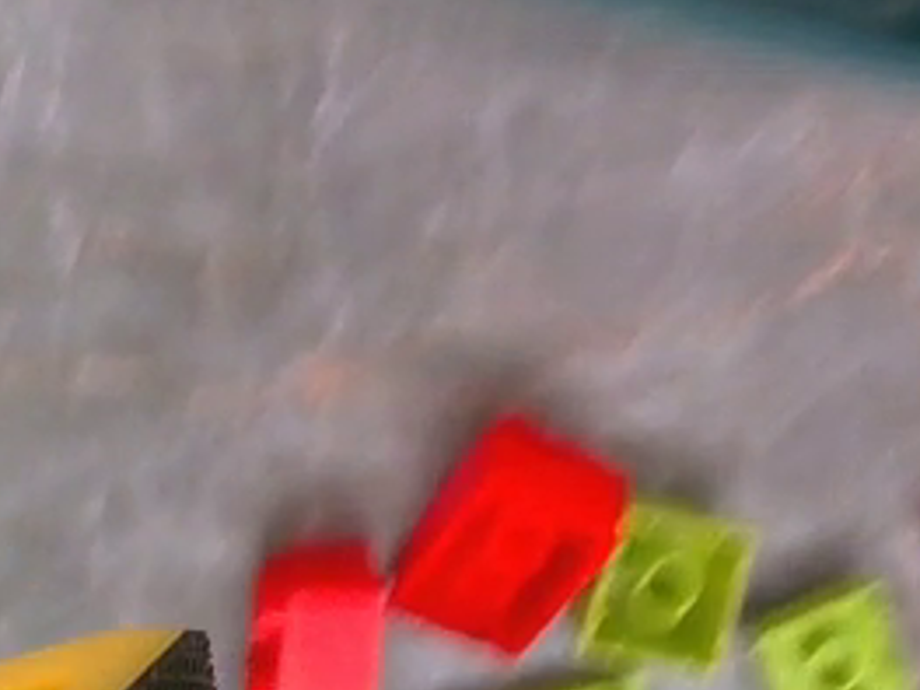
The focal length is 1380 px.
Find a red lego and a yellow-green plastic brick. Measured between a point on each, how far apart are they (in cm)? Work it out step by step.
Red lego: at (522, 523), depth: about 28.0 cm
Yellow-green plastic brick: at (673, 586), depth: about 29.8 cm
Difference across the image: about 3.6 cm
Depth difference = 29.8 - 28.0 = 1.8 cm
Distance = sqrt(difference across the image^2 + depth difference^2) = sqrt(3.6^2 + 1.8^2) = 4.0 cm
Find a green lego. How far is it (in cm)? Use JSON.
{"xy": [827, 656], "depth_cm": 31.8}
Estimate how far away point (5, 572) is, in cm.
28.0
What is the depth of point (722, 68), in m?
0.31
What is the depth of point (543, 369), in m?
0.31
